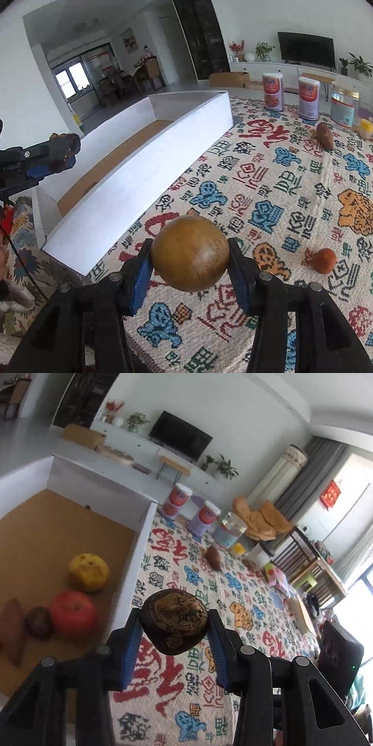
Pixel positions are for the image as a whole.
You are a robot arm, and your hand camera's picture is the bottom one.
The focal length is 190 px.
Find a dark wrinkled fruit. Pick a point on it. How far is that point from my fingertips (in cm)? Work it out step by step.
Where the fingertips would meet: at (172, 614), depth ≈ 13.1 cm
Dark wrinkled fruit: at (173, 625), depth ≈ 10.0 cm
Forward = object depth - fingertip depth = 10.0 - 13.1 = -3.1 cm
Right of the fingertips ≈ 0.1 cm
Down from the fingertips ≈ -0.2 cm
Straight-line distance = sqrt(forward^2 + right^2 + down^2) = sqrt((-3.1)^2 + 0.1^2 + (-0.2)^2) = 3.1 cm
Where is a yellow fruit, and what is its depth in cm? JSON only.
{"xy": [88, 572], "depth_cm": 27.0}
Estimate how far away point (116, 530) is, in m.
0.447
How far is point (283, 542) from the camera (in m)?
2.432
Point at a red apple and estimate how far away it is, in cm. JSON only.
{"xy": [73, 614], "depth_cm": 20.7}
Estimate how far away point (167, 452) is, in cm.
251.5
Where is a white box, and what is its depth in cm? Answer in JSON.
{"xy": [142, 533], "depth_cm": 32.6}
